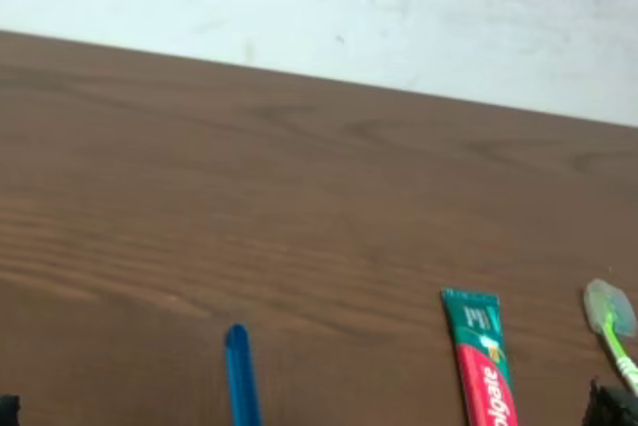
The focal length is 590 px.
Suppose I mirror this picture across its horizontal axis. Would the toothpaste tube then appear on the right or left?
Right
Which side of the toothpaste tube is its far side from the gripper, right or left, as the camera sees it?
Right
